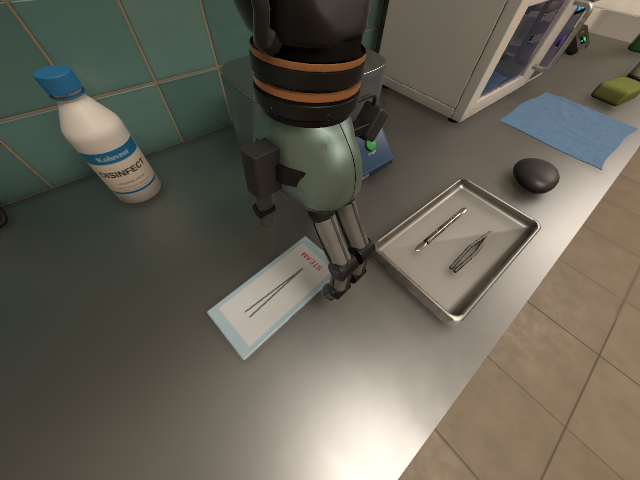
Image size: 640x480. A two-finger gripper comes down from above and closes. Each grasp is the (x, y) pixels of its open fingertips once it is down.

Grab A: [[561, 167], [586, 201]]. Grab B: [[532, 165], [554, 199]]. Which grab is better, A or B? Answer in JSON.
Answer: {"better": "B", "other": "misses"}

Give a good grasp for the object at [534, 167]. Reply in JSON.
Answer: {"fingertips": [[504, 166], [557, 194]]}

